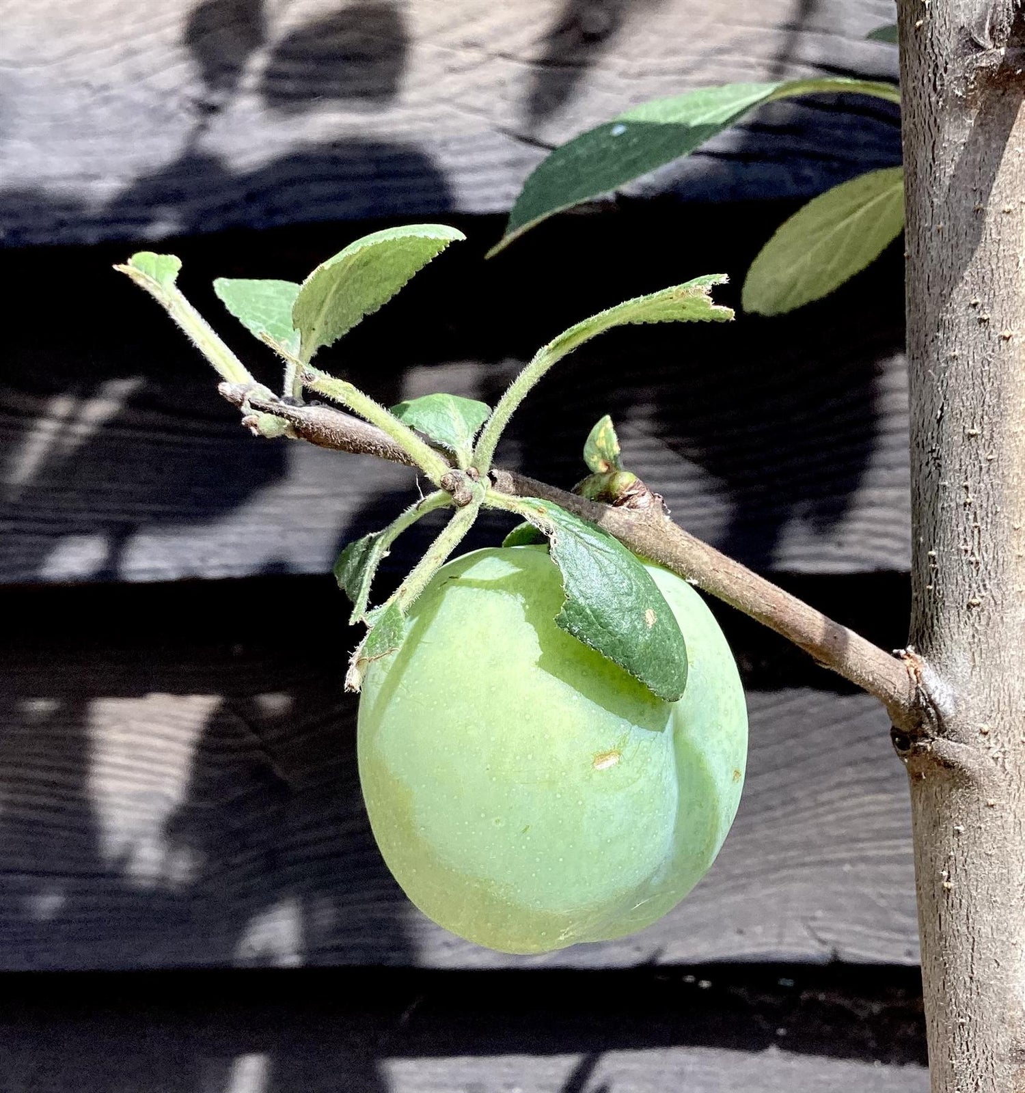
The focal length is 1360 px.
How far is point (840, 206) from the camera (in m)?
0.217
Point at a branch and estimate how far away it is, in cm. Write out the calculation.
Pixel: (656, 548)
Endpoints: (224, 384), (913, 679)
Size in pixels = √((913 - 224)² + (679 - 384)²) = 749 px
Physical size ≈ 8.1 cm
Depth = focal length · physical size / size in pixels = 1360 · 8.1 / 749 = 14.7 cm
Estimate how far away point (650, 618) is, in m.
0.139
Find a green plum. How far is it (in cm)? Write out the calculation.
Pixel: (545, 759)
Endpoints: (401, 648), (696, 881)
Size in pixels = √((696 - 401)² + (881 - 648)²) = 376 px
Physical size ≈ 4.0 cm
Depth = focal length · physical size / size in pixels = 1360 · 4.0 / 376 = 14.5 cm
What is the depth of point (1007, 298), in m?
0.152
